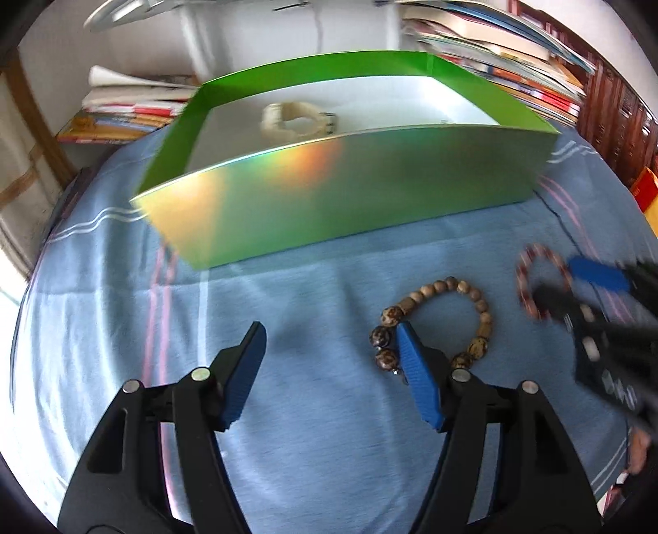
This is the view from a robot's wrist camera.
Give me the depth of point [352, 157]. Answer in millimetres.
109
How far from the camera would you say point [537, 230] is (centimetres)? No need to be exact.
15
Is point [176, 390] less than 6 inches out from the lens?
Yes
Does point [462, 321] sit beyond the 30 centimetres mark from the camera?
No
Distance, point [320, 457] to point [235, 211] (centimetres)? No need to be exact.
13
